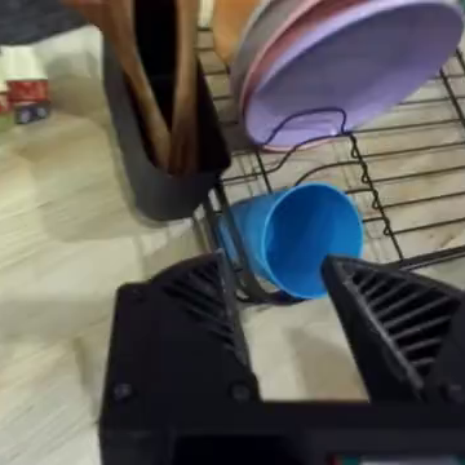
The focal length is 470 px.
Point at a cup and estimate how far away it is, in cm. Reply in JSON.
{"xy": [299, 221], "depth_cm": 36.1}
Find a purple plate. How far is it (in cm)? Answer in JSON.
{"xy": [366, 58], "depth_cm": 39.3}
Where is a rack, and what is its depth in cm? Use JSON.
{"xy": [432, 172], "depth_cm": 50.3}
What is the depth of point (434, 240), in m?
0.478
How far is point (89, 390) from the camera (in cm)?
35.5
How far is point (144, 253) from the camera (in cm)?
40.0
